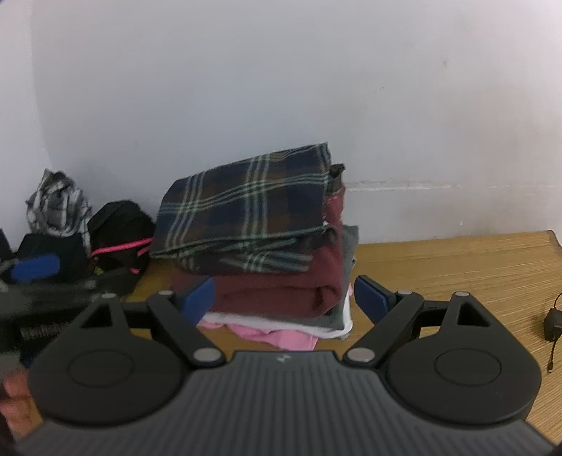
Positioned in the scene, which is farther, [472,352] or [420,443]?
[472,352]

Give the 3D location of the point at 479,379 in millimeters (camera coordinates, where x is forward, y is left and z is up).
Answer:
(44, -50, -38)

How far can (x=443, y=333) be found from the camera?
65 millimetres

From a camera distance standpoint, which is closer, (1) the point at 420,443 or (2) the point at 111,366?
(1) the point at 420,443

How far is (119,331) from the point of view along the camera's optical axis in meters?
0.066

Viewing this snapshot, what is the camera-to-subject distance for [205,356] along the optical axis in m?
0.061

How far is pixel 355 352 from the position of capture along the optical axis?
6.3 centimetres

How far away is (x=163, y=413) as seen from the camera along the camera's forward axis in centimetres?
4.2

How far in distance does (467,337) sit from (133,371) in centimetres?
9.6

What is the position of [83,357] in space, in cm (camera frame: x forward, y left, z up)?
(5.3, 5.8, -3.6)

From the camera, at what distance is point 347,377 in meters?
0.054

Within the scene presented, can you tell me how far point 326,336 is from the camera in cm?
43.7

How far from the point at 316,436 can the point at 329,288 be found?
0.357 metres

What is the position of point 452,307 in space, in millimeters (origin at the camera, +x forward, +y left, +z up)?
(76, -62, -28)

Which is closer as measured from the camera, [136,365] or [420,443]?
[420,443]

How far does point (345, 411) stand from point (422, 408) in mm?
18

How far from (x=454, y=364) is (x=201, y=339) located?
71mm

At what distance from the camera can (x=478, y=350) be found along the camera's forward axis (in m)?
0.053

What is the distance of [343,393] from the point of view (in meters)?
0.049

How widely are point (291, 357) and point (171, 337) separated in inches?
1.42
